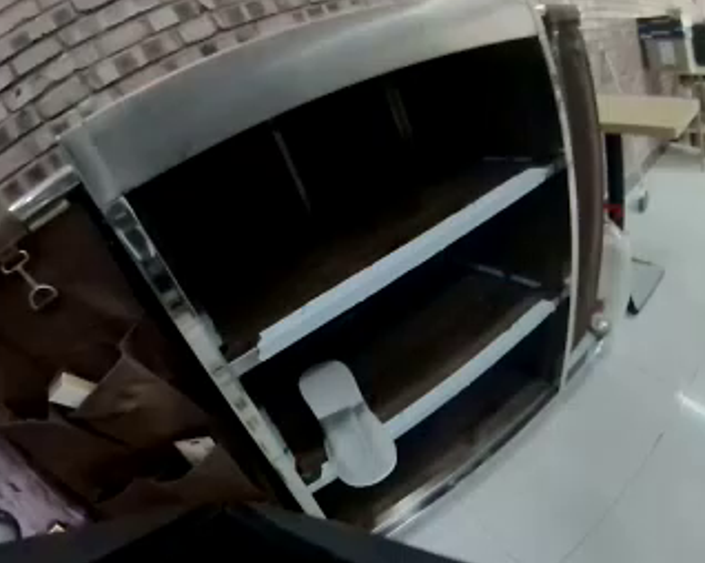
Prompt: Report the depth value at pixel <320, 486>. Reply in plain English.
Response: The estimated depth of pixel <320, 486> from the camera is 52.4 cm.

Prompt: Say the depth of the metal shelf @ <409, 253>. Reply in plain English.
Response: The distance from the camera to the metal shelf @ <409, 253> is 51.2 cm.

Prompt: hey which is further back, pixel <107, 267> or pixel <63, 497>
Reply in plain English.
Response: Measured from the camera, the farther of pixel <107, 267> and pixel <63, 497> is pixel <63, 497>.

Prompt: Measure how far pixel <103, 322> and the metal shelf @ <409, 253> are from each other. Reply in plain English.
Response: Pixel <103, 322> and the metal shelf @ <409, 253> are 42.0 cm apart.

